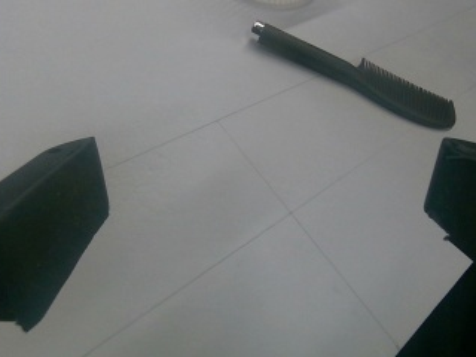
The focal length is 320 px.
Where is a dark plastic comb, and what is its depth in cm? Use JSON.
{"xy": [402, 97], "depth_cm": 30.8}
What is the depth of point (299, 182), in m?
0.245
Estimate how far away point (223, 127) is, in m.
0.254
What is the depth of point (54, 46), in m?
0.257
